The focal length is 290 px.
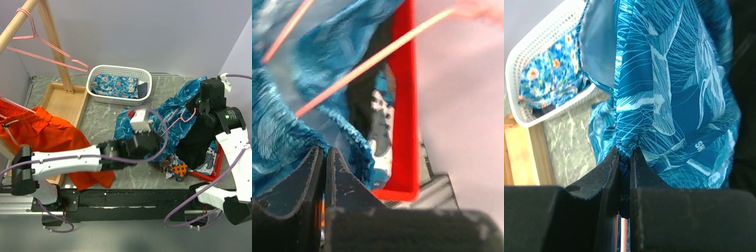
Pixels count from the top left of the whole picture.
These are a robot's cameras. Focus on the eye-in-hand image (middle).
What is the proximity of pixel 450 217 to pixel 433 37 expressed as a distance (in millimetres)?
611

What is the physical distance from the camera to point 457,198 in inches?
25.76

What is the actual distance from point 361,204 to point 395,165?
0.420m

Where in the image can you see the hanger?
[362,70]

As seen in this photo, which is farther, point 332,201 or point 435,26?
point 435,26

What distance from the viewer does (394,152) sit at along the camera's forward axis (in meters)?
0.504

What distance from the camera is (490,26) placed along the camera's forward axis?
0.529m

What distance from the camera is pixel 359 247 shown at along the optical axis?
0.031 m

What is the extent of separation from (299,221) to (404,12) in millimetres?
549

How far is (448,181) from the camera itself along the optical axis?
0.652 metres

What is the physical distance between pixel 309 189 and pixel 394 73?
18.53 inches

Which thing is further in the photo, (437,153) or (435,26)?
(437,153)

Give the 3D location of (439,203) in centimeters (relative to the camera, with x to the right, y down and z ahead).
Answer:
(12.5, 16.1, 61.9)

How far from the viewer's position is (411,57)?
52.8 cm

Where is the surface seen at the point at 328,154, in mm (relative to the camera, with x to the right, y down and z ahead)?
(-22, 13, 129)

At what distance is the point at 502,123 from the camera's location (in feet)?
1.818

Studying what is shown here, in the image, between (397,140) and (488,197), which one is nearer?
(397,140)

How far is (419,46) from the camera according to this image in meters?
0.630
